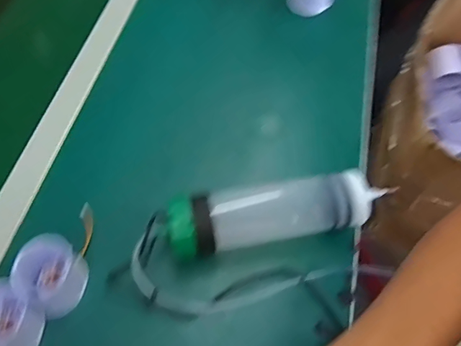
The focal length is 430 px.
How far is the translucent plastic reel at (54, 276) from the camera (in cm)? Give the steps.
Endpoints: (22, 247), (79, 301)
Real size ≈ 7.6 cm
Size in pixels = √((79 − 22)² + (301 − 247)²) = 79 px
Distance = focal length × real size / size in pixels = 430 × 7.6 / 79 = 41.4 cm
